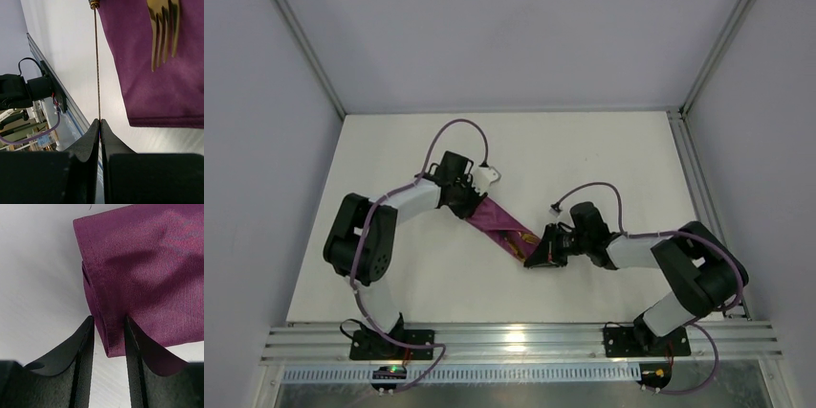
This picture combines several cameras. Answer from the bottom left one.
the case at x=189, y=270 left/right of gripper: right
